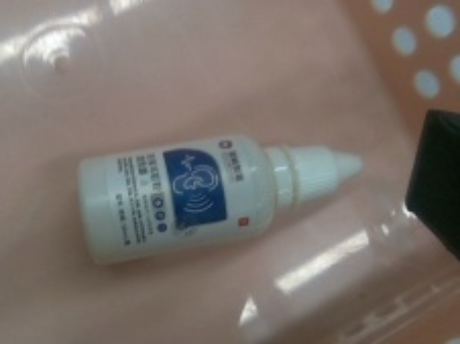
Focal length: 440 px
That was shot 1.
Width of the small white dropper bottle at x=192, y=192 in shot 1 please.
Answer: I'd put it at 2.8 cm.
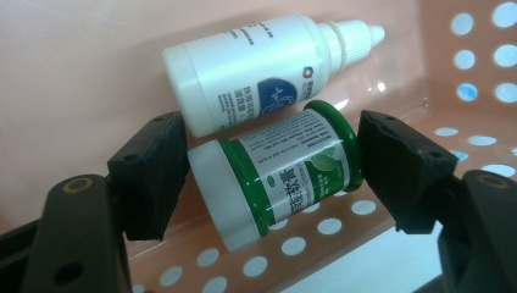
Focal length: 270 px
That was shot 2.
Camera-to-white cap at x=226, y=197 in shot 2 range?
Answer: The white cap at x=226, y=197 in shot 2 sits about 8.1 cm away.
